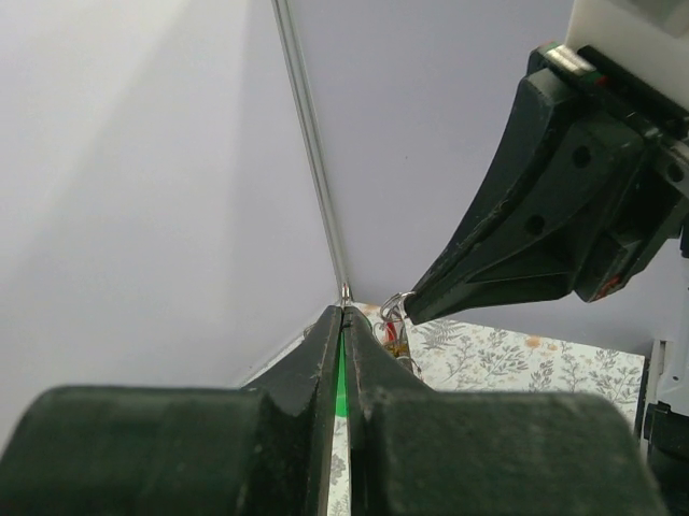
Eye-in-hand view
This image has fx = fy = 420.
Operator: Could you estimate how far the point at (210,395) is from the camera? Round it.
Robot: 3 centimetres.
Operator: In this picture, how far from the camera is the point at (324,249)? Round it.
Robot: 114 centimetres.
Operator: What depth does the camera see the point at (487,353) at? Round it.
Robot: 86 centimetres.
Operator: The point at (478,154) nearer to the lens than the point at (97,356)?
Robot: No.
